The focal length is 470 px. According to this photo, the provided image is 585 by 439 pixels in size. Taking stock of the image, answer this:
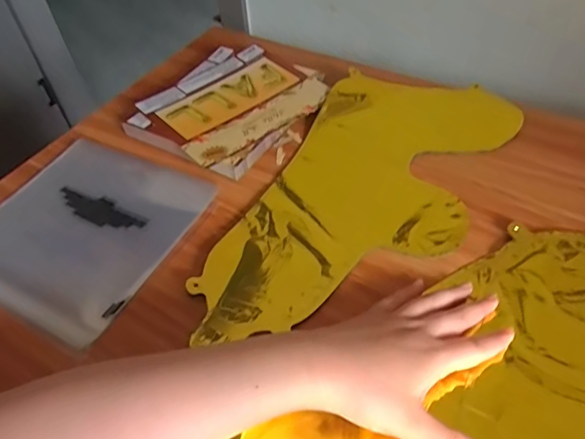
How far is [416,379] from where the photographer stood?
12.14 inches

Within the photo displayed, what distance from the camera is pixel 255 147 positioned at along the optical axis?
50.7 centimetres

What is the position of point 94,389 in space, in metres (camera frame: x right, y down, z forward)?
(-0.123, 0.106, 0.291)

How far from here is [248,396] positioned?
28.5 centimetres

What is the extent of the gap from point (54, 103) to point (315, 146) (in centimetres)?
135.0

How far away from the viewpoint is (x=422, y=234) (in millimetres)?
433

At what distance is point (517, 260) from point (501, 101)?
0.700 feet

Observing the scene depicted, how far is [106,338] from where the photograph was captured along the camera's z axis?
15.62 inches

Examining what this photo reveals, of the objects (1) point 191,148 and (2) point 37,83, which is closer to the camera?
(1) point 191,148

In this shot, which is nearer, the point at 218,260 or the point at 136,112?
the point at 218,260

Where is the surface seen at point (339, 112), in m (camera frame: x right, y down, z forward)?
(0.055, -0.124, 0.542)

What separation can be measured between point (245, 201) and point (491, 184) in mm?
249

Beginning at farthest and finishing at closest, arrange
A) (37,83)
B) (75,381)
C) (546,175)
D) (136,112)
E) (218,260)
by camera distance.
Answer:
(37,83), (136,112), (546,175), (218,260), (75,381)

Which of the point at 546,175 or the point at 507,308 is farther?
the point at 546,175

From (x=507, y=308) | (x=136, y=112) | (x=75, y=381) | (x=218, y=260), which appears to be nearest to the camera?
(x=75, y=381)

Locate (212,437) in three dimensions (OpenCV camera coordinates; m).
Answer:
(-0.050, 0.137, 0.293)

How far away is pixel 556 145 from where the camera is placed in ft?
1.639

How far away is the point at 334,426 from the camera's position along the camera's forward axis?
0.347 meters

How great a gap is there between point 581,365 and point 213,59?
522mm

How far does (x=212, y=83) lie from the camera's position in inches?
22.84

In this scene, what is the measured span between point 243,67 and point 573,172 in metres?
0.399

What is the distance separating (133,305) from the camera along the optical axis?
1.332ft

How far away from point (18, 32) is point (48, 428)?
125.6 centimetres
